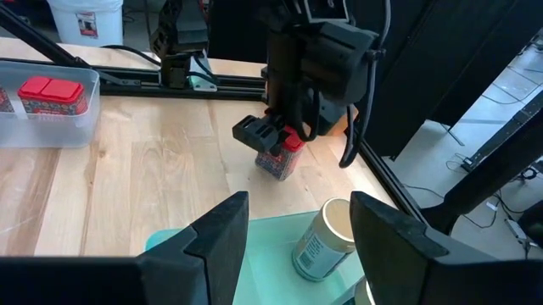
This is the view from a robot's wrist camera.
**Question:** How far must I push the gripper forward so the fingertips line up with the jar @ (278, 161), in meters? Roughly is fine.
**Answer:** 0.32 m

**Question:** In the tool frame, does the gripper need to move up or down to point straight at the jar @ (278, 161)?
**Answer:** down

